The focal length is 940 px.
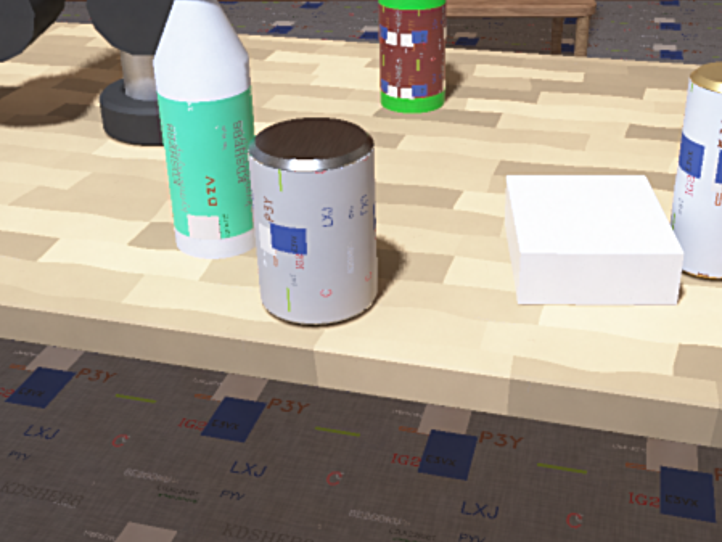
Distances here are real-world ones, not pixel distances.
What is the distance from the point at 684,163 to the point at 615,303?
0.099 m

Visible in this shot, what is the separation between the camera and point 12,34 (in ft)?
2.563

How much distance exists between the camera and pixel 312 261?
0.549 metres

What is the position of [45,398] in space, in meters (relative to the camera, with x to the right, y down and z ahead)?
(-0.528, 0.211, 1.624)

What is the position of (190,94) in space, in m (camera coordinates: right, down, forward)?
(-0.107, -0.111, 0.590)

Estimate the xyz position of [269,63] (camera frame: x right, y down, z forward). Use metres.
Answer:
(-0.100, -0.226, 1.015)

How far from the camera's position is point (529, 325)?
0.571 metres

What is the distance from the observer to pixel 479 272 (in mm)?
625

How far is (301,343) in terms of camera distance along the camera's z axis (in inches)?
22.13

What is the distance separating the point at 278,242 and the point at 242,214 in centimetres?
10.2

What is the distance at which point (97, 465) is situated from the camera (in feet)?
4.852

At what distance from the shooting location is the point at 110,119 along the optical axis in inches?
32.43

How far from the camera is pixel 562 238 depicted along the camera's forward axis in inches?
22.95

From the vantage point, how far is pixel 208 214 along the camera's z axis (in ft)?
2.078
